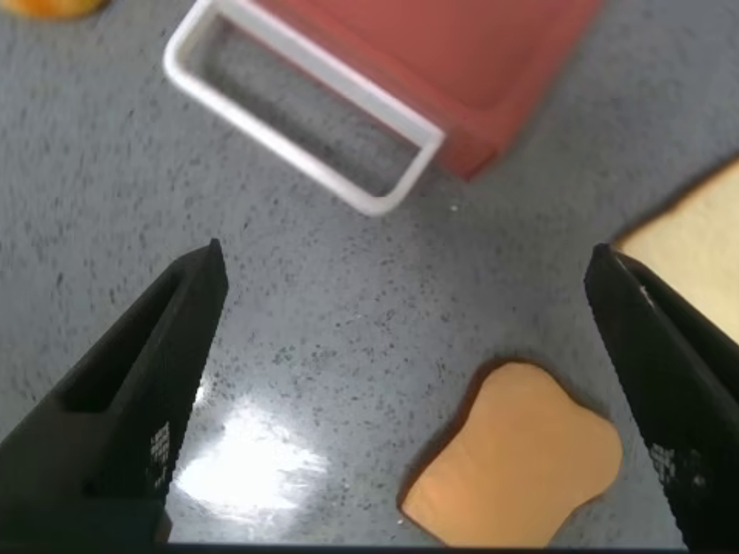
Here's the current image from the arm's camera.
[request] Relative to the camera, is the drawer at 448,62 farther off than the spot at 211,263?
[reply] Yes.
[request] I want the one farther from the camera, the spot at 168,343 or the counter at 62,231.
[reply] The counter at 62,231.
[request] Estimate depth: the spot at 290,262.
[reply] Around 12.0 inches.
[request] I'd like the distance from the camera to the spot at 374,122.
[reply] Around 12.1 inches.
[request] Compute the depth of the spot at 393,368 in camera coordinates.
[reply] Around 12.0 inches.
